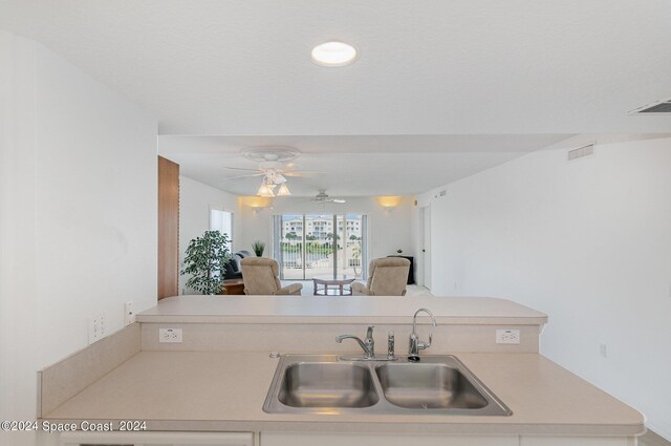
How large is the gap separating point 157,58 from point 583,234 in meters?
3.64

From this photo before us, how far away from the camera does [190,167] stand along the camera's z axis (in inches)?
193

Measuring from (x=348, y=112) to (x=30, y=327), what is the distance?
1747 millimetres

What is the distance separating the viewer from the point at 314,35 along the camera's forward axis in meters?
1.19

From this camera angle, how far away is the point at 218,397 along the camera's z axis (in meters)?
1.36

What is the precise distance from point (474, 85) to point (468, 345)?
1.37m

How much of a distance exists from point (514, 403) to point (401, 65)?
1.46 m

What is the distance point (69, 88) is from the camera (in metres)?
1.36

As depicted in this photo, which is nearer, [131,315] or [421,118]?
[131,315]

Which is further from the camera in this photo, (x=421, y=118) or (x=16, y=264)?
(x=421, y=118)

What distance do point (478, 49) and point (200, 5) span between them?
1.01 meters

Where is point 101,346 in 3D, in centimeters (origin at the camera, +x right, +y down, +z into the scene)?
(-106, 56, 151)

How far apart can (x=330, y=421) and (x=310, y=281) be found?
8366mm

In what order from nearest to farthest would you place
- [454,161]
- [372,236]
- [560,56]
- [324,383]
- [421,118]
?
[560,56] → [324,383] → [421,118] → [454,161] → [372,236]

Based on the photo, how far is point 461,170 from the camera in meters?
5.30

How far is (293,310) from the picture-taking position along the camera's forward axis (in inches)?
78.5

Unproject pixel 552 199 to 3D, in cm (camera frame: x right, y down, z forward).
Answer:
(232, -25, 359)

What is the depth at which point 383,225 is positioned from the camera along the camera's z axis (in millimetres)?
9719

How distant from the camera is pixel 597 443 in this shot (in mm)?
1214

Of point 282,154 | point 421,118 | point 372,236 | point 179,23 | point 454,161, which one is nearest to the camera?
point 179,23

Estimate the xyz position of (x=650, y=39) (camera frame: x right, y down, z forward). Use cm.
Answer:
(116, -67, 123)

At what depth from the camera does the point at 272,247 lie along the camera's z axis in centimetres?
970

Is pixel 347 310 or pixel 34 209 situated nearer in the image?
pixel 34 209
